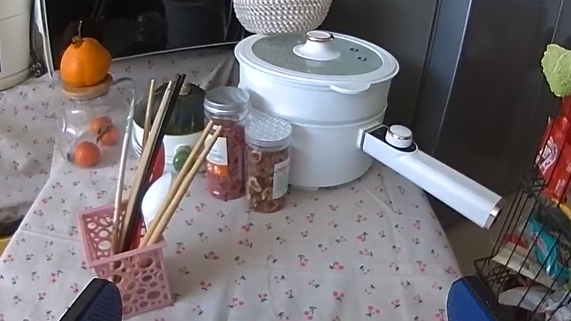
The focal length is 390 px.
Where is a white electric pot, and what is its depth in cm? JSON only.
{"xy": [327, 82], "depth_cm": 45.4}
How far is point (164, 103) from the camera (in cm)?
35.1
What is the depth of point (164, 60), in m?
0.720
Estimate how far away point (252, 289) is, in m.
0.420
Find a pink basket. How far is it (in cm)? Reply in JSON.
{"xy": [137, 271], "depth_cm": 33.8}
